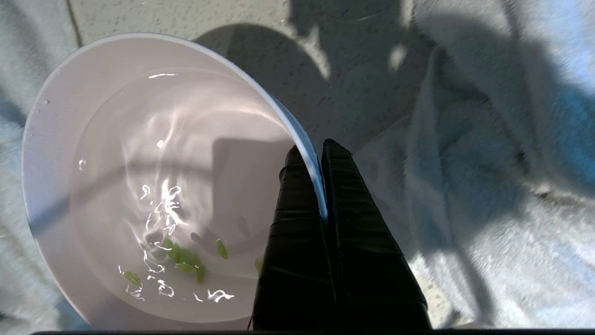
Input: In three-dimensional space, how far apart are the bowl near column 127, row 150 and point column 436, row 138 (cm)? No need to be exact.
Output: About 15cm
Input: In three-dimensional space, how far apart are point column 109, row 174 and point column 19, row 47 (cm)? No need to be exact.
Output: About 17cm
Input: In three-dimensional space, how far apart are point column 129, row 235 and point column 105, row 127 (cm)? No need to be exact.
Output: About 6cm
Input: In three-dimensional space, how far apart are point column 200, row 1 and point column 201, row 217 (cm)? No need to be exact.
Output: About 15cm
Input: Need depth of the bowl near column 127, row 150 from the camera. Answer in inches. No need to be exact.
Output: About 6in
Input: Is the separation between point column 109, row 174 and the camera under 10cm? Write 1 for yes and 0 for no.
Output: 0
